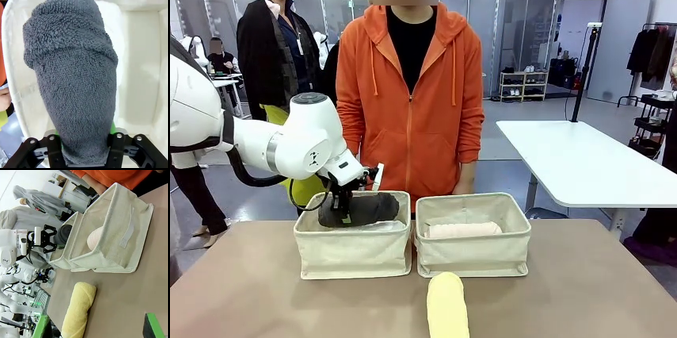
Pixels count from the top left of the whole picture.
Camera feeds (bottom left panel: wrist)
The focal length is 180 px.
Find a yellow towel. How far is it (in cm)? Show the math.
Position in the image: (78, 311)
Opposite edges: (67, 309), (88, 316)
Size in pixels = sqrt((88 - 67)**2 + (316 - 309)**2) = 22 px
True size ~ 7.7 cm
Distance = focal length * true size / size in pixels = 180 * 7.7 / 22 = 63.0 cm
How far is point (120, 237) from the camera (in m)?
0.443
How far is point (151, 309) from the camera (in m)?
0.383
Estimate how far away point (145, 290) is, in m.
0.420
